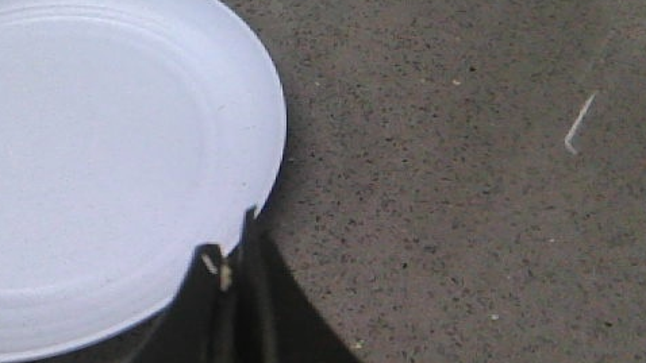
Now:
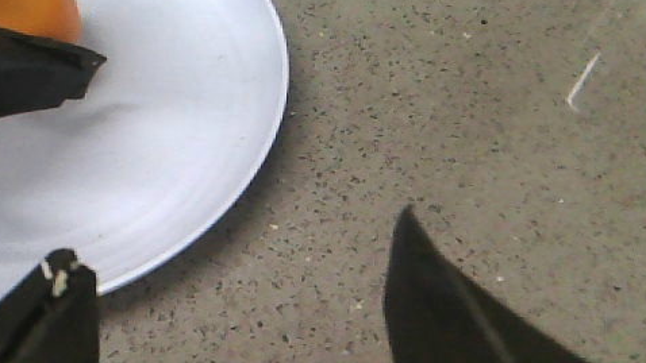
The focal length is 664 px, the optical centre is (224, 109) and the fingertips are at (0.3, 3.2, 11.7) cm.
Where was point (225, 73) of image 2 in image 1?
[225, 122]
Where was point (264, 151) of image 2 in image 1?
[265, 196]
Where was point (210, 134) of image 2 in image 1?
[212, 180]
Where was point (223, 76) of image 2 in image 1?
[224, 125]
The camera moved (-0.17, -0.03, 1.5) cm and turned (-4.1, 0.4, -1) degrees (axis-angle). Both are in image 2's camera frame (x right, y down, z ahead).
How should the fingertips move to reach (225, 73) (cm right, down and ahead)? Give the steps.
In image 1: (225, 122)
Lens distortion: small
Corrected for the turn = (225, 122) rotated by (4.1, -0.4, 1) degrees = (221, 74)
Disparity in x = 221 - 225 = -4 px, too small to triangulate
Depth ≈ 30.7 cm
Right of the camera = (x - centre x) · depth / focal length = (225 - 224) · 30.7 / 664 = 0.0 cm
Down from the camera = (y - centre y) · depth / focal length = (73 - 109) · 30.7 / 664 = -1.7 cm
Offset = (right, down, depth) - fingertips = (0.0, -1.7, 30.7) - (0.3, 3.2, 11.7) = (-0.3, -4.9, 19.0) cm
Between the fingers? no
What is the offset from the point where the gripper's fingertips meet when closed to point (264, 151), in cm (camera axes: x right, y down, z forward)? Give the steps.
In image 1: (265, 196)
Lens distortion: small
Corrected for the turn = (265, 196) rotated by (4.1, -0.4, 1) degrees = (259, 149)
Disparity in x = 259 - 264 = -5 px, too small to triangulate
Depth ≈ 25.4 cm
Right of the camera = (x - centre x) · depth / focal length = (264 - 224) · 25.4 / 664 = 1.5 cm
Down from the camera = (y - centre y) · depth / focal length = (151 - 109) · 25.4 / 664 = 1.6 cm
Offset = (right, down, depth) - fingertips = (1.5, 1.6, 25.4) - (0.3, 3.2, 11.7) = (1.2, -1.6, 13.7) cm
Between the fingers? no
